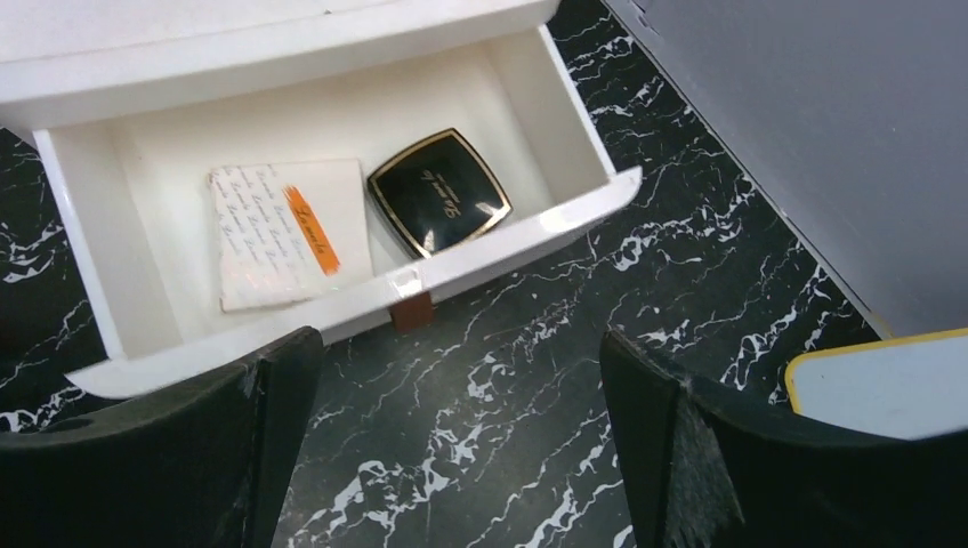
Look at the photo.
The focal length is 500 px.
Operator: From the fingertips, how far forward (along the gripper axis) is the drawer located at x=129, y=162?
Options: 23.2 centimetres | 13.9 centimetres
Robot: 13.9 centimetres
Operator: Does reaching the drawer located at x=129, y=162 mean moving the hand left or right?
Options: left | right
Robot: left
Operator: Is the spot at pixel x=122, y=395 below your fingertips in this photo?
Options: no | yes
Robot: yes
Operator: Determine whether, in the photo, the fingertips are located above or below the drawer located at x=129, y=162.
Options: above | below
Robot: below
